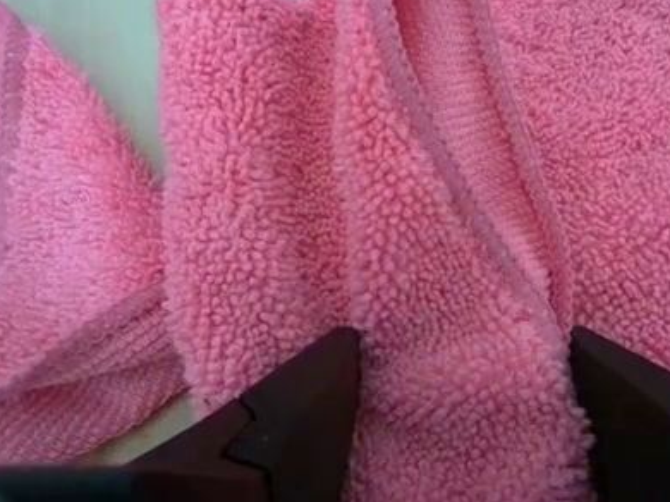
I need the distance between the fingertips and the pink towel @ (646, 157).
57 mm.
